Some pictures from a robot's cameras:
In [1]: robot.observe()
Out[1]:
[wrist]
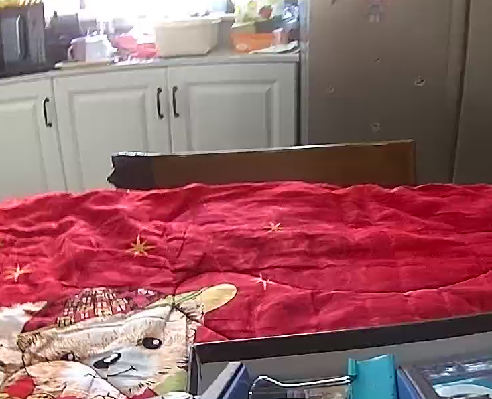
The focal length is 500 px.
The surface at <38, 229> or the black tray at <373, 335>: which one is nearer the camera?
The black tray at <373, 335>.
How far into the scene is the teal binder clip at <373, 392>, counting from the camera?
5.5 inches.
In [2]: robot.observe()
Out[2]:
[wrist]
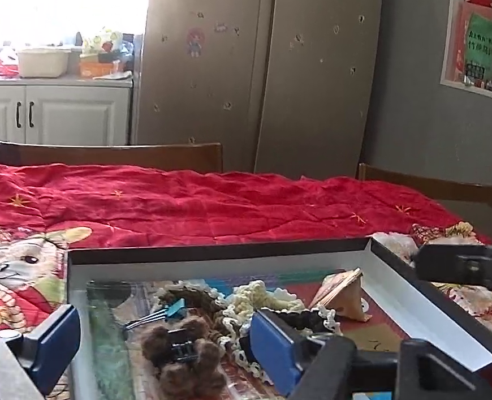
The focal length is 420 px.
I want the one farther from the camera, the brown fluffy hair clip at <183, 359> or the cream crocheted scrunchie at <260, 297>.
The cream crocheted scrunchie.
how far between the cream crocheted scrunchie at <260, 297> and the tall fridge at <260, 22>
50.7 inches.
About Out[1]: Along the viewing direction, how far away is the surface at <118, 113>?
69.9 inches.
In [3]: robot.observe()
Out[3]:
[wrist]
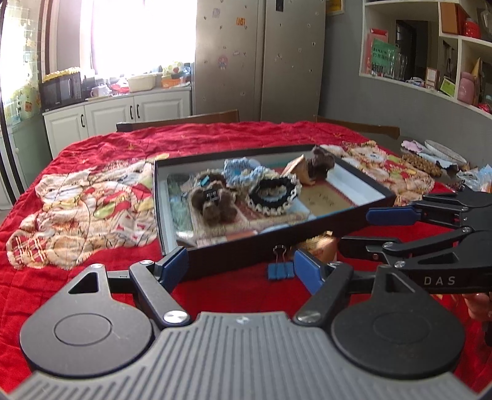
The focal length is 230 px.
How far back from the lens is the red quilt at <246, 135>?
22.8 inches.
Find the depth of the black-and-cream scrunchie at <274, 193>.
12.5 inches.
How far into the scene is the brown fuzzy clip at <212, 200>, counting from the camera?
10.5 inches.
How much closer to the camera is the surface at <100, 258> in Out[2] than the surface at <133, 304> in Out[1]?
2.2 inches.
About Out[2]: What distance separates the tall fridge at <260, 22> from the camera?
55.6 inches.
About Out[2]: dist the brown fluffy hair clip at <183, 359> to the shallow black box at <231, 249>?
6.2 inches.
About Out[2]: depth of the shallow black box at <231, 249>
15.2 inches.
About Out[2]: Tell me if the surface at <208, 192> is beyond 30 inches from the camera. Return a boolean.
False
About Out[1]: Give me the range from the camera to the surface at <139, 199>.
22.2 inches.
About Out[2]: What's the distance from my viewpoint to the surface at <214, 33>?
54.3 inches.
